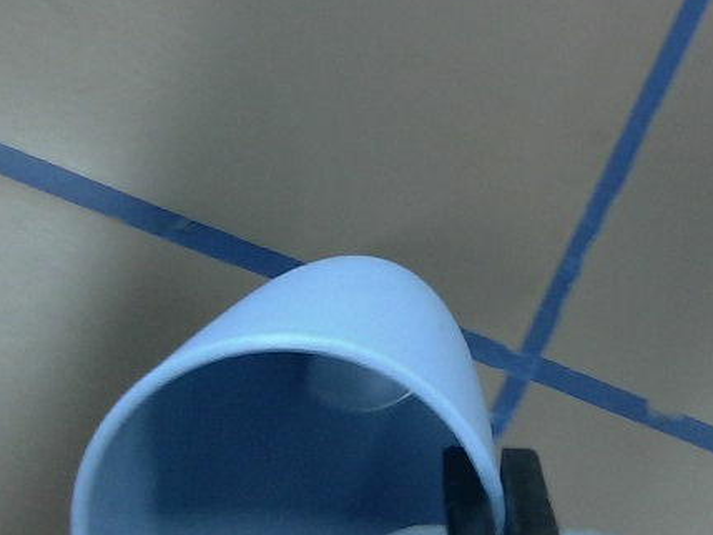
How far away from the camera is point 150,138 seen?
277 millimetres

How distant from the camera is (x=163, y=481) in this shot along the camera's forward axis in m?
0.186

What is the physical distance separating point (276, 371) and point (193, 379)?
0.062 metres

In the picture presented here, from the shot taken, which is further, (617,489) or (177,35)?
(617,489)

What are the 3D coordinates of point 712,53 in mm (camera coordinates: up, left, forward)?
(82, -137, 283)

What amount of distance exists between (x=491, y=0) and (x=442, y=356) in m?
0.159

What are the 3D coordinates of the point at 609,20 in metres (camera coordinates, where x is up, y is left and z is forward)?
(0.093, -0.095, 0.279)

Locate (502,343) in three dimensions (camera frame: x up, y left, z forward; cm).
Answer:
(-2.9, -5.6, 29.4)

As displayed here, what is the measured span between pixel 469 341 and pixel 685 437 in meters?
0.099

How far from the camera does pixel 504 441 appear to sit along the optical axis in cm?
30.0

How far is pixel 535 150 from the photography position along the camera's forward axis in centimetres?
28.5

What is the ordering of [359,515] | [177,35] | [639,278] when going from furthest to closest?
[639,278] → [177,35] → [359,515]

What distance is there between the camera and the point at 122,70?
27.3 centimetres

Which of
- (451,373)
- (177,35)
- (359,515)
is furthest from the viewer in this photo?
(177,35)

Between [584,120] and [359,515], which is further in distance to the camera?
[584,120]

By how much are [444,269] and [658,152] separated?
9.5 cm

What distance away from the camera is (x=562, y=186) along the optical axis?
11.31 inches

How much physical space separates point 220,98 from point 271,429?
0.384 ft

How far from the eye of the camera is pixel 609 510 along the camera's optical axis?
0.307m

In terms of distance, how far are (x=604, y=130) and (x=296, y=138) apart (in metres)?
0.116

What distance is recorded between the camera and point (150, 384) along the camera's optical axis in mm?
144

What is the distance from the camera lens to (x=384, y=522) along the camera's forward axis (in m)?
0.208

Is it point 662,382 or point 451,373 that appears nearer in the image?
point 451,373
